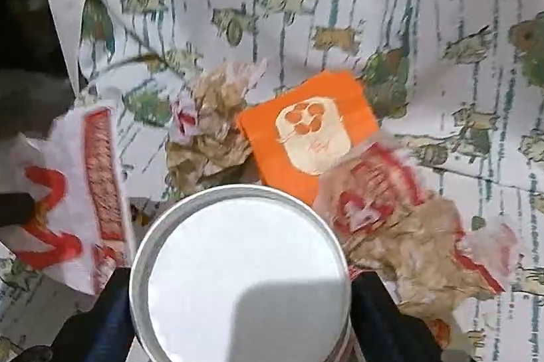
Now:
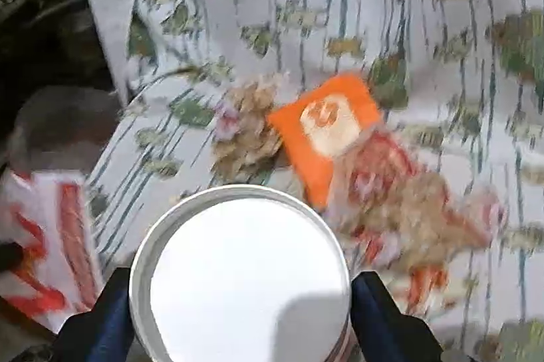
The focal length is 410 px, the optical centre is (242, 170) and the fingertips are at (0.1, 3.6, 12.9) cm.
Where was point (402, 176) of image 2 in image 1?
[406, 202]
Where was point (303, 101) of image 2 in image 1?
[281, 102]
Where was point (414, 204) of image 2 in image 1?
[420, 239]
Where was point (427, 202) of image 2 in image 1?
[436, 238]
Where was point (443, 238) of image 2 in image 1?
[452, 285]
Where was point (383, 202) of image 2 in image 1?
[378, 235]
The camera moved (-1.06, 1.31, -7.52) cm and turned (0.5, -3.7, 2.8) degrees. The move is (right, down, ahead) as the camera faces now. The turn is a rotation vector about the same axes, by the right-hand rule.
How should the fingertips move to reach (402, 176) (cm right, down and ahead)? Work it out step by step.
In image 1: (406, 202)
Lens distortion: small
Without the rotation = (406, 202) rotated by (-0.5, 3.7, -2.8) degrees = (439, 198)
Disparity in x = 439 - 402 = 37 px
Pixels from centre = 439 - 242 = 197 px
Depth = (focal length * move right - pixels from centre * move ahead) / disparity = (410 * (-1.06) - 197 * (-7.52)) / 37 = (-434.6 - (-1481.44)) / 37 = 1046.84 / 37 = 28.3 cm
Right of the camera: about 11.7 cm
Down from the camera: about 0.4 cm
From the fingertips = (right, down, depth) - fingertips = (11.7, 0.4, 28.3) - (0.1, 3.6, 12.9) = (11.6, -3.2, 15.4) cm
Would the fingertips close on that exact spot? no
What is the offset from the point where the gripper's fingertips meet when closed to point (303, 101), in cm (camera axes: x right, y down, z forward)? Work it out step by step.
In image 1: (281, 102)
Lens distortion: small
Without the rotation = (281, 102) rotated by (-0.5, 3.7, -2.8) degrees = (305, 103)
Disparity in x = 305 - 303 = 2 px, too small to triangulate
Estimated depth: about 36.3 cm
Right of the camera = (x - centre x) * depth / focal length = (303 - 242) * 36.3 / 410 = 5.4 cm
Down from the camera = (y - centre y) * depth / focal length = (101 - 170) * 36.3 / 410 = -6.1 cm
From the fingertips = (right, down, depth) - fingertips = (5.4, -6.1, 36.3) - (0.1, 3.6, 12.9) = (5.3, -9.7, 23.4) cm
Would the fingertips close on that exact spot? no
